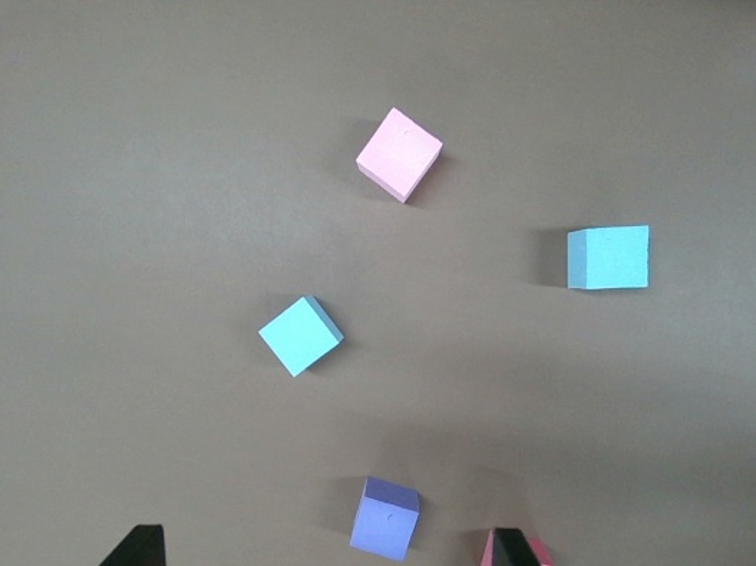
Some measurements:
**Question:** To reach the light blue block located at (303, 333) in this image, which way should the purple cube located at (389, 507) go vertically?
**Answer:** Up.

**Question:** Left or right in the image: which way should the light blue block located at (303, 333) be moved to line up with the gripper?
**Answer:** Right.

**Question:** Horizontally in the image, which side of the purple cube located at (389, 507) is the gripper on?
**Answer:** Left.

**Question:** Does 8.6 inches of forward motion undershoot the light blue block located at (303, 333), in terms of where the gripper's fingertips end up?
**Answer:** Yes.

